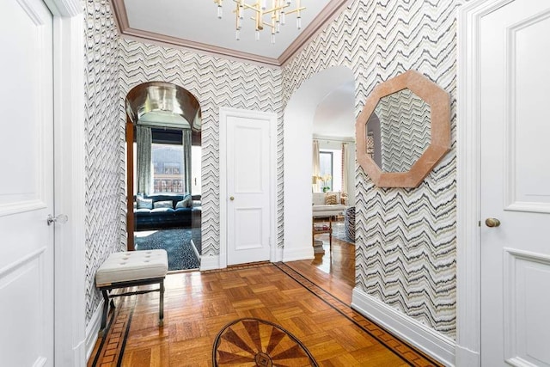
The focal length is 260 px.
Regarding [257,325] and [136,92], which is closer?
[257,325]

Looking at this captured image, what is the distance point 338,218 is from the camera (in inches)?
309

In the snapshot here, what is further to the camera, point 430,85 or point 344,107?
point 344,107

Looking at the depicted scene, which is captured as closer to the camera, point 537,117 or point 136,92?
point 537,117

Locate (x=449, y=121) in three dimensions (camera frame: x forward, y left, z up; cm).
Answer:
(150, -103, 36)

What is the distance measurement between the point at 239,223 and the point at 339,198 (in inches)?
237

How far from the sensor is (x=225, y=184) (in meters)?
3.33

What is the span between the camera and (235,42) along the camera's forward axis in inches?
124

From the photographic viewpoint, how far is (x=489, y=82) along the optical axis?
133 cm

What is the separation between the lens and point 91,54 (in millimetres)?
1761

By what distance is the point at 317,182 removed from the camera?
8.68 meters

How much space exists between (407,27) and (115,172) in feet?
9.57

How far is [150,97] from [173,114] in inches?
131

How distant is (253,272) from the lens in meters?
3.15

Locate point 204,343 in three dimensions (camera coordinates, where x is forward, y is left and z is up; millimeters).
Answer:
(1742, 484, -1092)

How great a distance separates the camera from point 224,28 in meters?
2.87

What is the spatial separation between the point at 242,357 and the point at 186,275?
5.45 ft

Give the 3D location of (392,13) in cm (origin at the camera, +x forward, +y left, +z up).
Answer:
(189, -87, 126)

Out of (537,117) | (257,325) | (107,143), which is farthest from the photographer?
(107,143)

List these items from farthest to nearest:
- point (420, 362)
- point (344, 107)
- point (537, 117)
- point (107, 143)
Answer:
1. point (344, 107)
2. point (107, 143)
3. point (420, 362)
4. point (537, 117)

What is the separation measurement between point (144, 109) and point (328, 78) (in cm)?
336

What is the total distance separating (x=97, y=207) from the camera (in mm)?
1909

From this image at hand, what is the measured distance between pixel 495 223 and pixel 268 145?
2.68 metres
